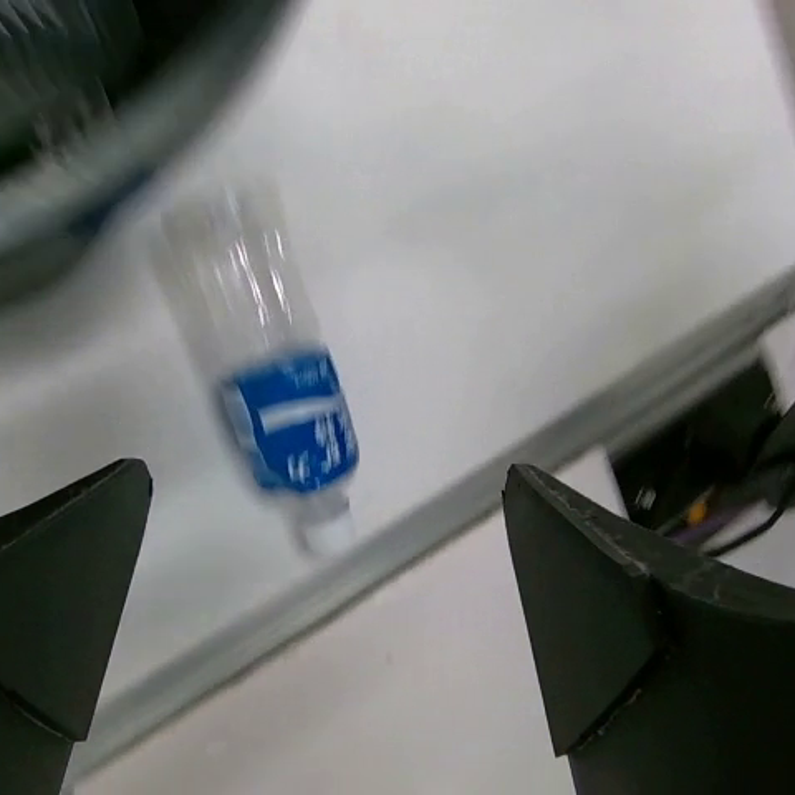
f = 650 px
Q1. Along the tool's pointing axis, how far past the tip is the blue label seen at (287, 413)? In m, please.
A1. 0.125 m

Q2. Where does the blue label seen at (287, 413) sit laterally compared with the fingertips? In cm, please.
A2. left 2.6 cm

